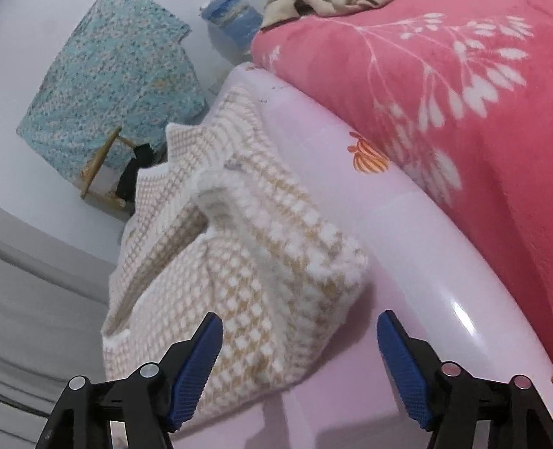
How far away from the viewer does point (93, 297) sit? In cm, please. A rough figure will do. Point (93, 297) sits about 144cm away.
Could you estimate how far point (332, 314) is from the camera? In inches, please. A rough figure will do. Depth: 5in.
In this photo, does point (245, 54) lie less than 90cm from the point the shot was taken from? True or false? false
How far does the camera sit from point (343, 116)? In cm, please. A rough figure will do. About 24cm from the camera.
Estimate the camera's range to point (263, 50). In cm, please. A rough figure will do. Around 42cm.
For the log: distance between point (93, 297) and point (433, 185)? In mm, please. About 1915mm.
